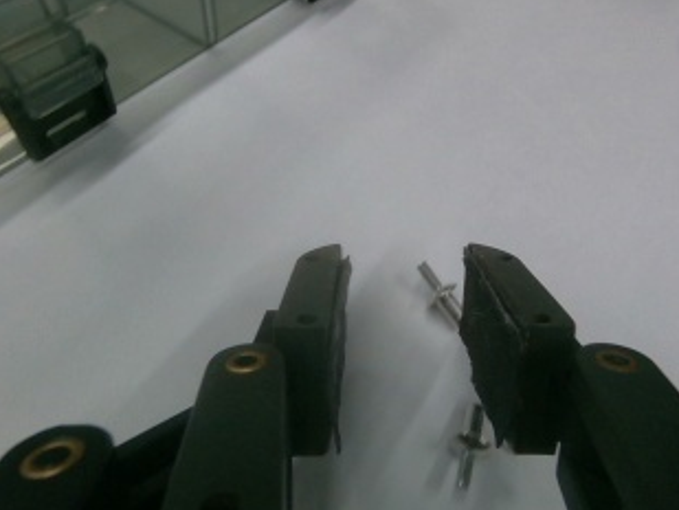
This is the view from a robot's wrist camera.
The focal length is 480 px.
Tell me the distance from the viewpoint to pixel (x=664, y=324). 130 millimetres.
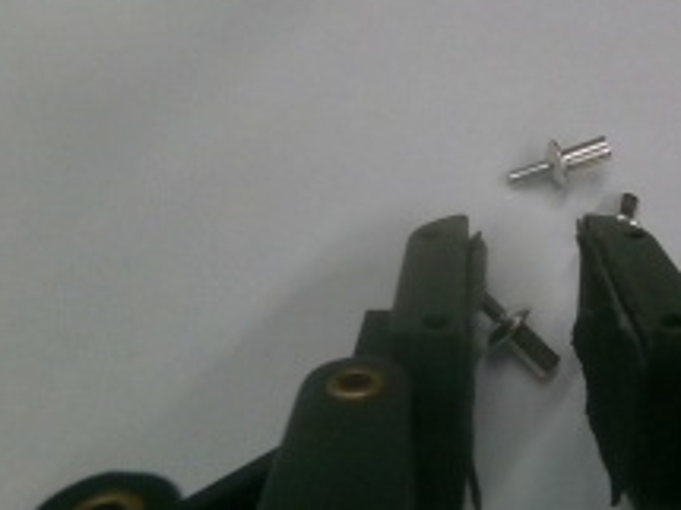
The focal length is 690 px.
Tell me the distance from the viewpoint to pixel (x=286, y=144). 128 millimetres.
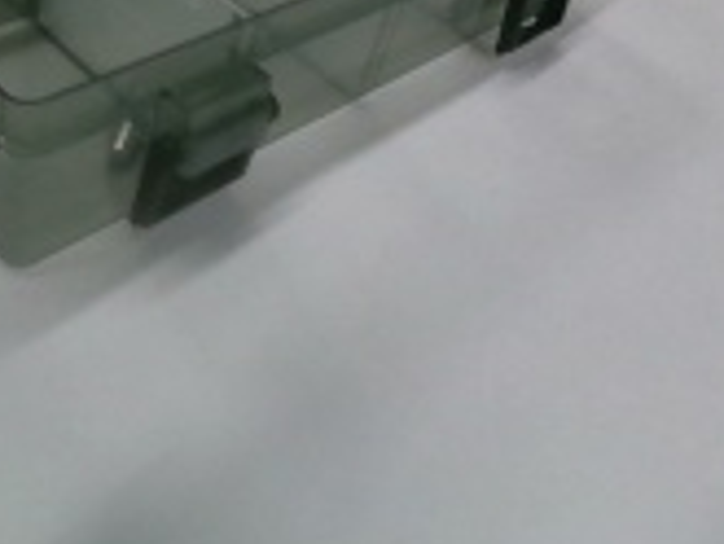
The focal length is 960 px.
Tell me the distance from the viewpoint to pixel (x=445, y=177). 217 millimetres.
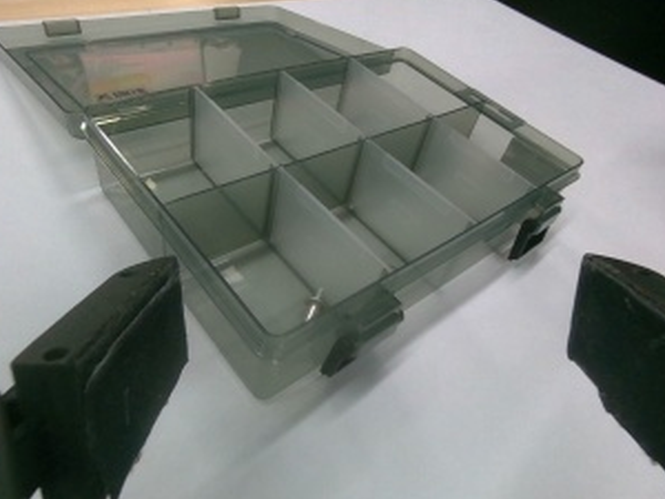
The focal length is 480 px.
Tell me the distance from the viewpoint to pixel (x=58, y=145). 229 millimetres.
